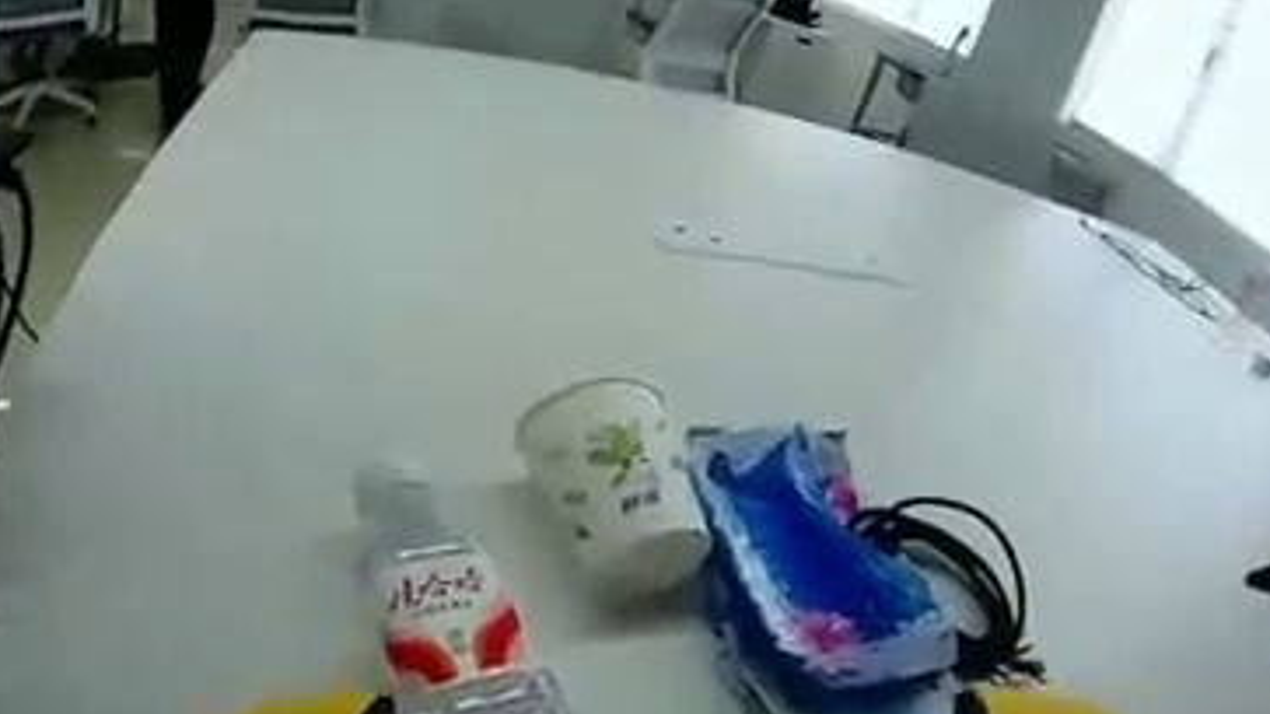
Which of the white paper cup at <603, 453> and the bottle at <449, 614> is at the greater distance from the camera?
white paper cup
